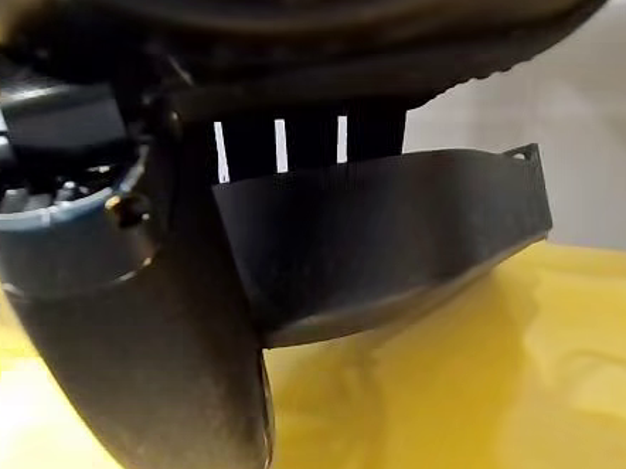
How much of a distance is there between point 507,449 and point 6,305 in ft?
0.847

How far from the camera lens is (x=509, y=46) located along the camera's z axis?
0.069m

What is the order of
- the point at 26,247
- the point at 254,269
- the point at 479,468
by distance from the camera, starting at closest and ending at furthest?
1. the point at 26,247
2. the point at 254,269
3. the point at 479,468

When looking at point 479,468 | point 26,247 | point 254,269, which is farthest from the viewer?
point 479,468

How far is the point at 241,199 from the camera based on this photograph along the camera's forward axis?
8.6cm

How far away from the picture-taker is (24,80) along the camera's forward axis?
5.3cm

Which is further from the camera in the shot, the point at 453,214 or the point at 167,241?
the point at 453,214

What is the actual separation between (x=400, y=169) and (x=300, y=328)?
41 millimetres

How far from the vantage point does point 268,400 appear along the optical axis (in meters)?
0.078

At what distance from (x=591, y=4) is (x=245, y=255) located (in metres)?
0.069

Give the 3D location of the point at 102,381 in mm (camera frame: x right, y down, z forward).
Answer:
(-30, 21, 60)

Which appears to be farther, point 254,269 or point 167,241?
point 254,269

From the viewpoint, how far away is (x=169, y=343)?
0.184ft

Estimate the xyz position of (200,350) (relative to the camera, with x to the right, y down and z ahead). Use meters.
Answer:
(-0.016, 0.016, 0.059)

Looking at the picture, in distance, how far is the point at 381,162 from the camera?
0.094 m

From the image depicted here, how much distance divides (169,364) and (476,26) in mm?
65

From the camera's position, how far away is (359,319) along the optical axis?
0.089 meters

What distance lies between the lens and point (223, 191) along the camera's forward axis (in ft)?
0.275

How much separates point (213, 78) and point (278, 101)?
13mm

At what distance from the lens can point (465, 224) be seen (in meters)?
0.106

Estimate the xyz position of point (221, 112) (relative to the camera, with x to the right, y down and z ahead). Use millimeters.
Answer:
(-15, -20, 68)

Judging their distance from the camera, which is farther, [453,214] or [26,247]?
[453,214]

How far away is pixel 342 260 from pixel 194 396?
0.039m
